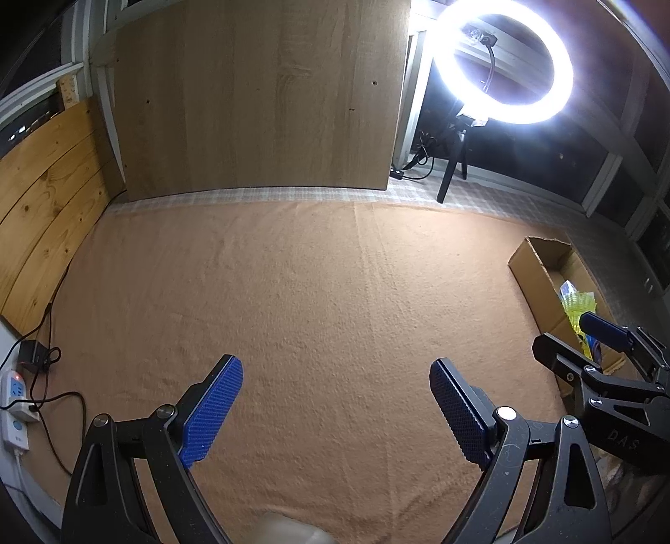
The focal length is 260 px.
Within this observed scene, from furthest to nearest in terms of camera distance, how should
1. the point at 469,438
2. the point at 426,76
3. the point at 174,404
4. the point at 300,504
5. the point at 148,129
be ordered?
the point at 426,76 → the point at 148,129 → the point at 174,404 → the point at 300,504 → the point at 469,438

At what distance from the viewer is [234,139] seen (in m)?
0.377

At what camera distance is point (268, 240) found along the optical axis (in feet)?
1.171

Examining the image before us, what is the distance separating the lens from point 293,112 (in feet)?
1.181

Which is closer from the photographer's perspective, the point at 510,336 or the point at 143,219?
the point at 510,336

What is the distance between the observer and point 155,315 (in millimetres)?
264

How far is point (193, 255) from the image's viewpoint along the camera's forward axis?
0.329m

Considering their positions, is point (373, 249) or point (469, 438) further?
point (373, 249)

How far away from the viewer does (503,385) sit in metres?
0.248

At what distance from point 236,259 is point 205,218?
4.84 inches

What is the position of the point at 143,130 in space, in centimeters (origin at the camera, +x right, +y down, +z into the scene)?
(-37.0, -29.7, 32.0)

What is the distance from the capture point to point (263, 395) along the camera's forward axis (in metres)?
0.229

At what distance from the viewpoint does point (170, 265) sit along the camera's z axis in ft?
1.029

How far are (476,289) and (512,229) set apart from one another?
0.245m

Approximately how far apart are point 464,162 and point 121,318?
2.433 ft

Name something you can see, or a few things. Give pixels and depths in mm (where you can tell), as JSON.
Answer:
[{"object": "lit ring light", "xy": [503, 63]}, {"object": "yellow shuttlecock", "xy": [580, 306]}, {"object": "power strip", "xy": [15, 436]}, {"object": "tan cloth", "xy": [314, 293], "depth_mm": 308}, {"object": "wood panel", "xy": [260, 96], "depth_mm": 332}, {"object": "cardboard box", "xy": [534, 272], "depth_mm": 311}]

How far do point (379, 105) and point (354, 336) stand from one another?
380 mm

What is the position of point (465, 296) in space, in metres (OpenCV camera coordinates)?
(0.180, 0.015, 0.328)
